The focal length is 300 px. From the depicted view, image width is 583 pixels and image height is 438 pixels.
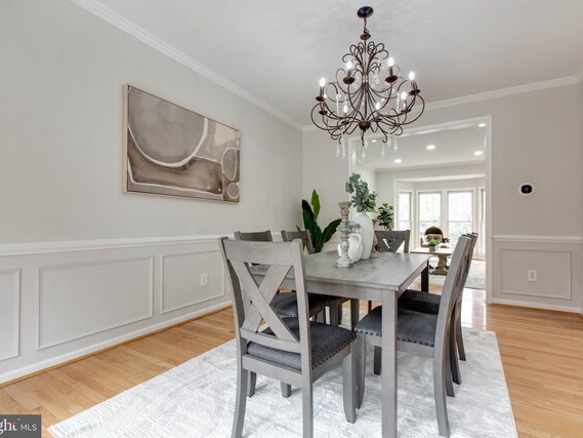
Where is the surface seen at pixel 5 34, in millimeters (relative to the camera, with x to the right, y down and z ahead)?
(-1716, -1109, 1833)

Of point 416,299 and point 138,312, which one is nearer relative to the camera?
point 416,299

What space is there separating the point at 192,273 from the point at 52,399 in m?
1.46

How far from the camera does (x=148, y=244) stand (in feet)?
8.58

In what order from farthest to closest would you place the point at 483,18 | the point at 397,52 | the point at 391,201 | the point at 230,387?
the point at 391,201 → the point at 397,52 → the point at 483,18 → the point at 230,387

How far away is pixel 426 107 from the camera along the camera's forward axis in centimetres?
395

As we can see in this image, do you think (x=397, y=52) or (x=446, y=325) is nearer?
(x=446, y=325)

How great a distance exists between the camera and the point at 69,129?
6.93 ft

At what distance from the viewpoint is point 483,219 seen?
8196mm

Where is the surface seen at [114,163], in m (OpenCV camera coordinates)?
(-1.39, -0.44, 2.38)

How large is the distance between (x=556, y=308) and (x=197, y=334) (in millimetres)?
3833

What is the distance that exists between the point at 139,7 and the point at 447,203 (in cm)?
890

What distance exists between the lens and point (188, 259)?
2.98 m

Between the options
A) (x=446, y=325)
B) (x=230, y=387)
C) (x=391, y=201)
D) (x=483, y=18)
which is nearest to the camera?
(x=446, y=325)

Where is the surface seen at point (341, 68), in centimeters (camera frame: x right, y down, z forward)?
(50, -149, 294)

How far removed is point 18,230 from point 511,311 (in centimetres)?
445

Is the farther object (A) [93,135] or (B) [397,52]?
(B) [397,52]

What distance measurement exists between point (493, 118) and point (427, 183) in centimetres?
590

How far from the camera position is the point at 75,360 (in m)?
2.12

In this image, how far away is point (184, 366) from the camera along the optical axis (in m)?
2.05

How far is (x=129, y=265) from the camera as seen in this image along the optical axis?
2.49 meters

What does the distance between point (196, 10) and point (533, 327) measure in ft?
13.0

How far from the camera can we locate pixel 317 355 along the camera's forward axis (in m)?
1.23
